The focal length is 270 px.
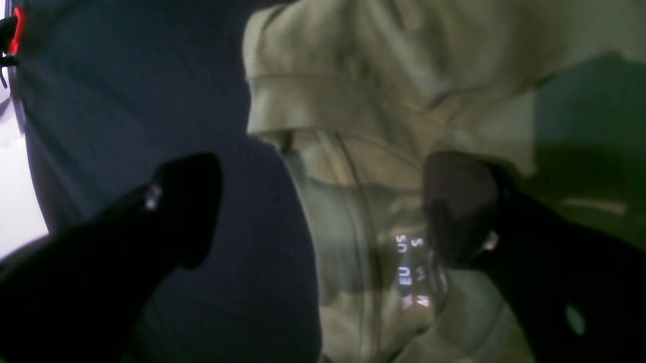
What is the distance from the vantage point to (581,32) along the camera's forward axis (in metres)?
0.075

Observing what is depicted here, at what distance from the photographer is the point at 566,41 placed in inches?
3.05

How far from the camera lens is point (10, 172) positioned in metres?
0.327

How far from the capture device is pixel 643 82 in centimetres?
7.1

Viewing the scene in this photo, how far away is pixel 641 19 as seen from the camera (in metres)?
0.067
